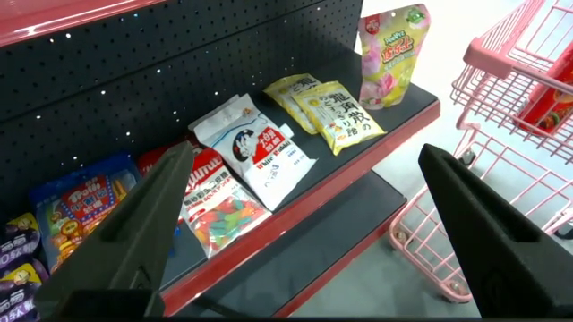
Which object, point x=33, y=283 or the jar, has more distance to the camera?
Not in the image.
Which sits further from the lens, point x=389, y=40 or point x=313, y=42?
Point x=313, y=42.
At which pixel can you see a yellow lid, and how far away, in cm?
Yellow lid not found.
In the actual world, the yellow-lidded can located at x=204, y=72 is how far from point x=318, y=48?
Not in view.
So how far away from us is point x=209, y=262 in this picture?
About 46.1 centimeters.
What's the camera depth reading for the white bag located at x=255, y=151?
About 53.9 centimeters.
What is the distance between the camera and the upright green pouch?
About 59.9 centimeters.
